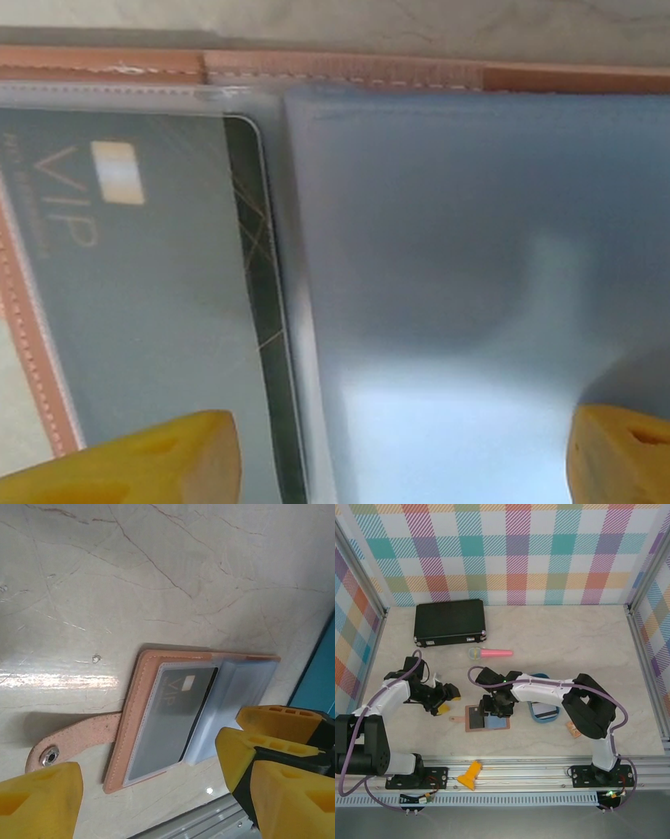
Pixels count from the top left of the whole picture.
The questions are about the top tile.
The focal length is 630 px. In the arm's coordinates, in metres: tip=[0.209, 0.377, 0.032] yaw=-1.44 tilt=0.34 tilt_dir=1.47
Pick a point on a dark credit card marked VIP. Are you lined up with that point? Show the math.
Dark credit card marked VIP: pixel (127, 286)
Going straight down, the gripper lands at: (418, 407)
Error right in the image ~ -0.056 m
Error up in the image ~ 0.010 m
Image right, in the arm's axes = (cos(yaw), sin(yaw)) = (cos(-1.44), sin(-1.44)) = (0.130, -0.991)
Image up, in the arm's axes = (-sin(yaw), cos(yaw)) = (0.991, 0.130)
Move = error right * image right + error up * image up = -0.056 * (0.130, -0.991) + 0.010 * (0.991, 0.130) = (0.003, 0.057) m
New position = tip + move = (0.209, 0.377) + (0.003, 0.057) = (0.212, 0.434) m
Distance to move = sqrt(0.003**2 + 0.057**2) = 0.057 m
Lined up (within 0.02 m)? 0.057 >= 0.02, so no
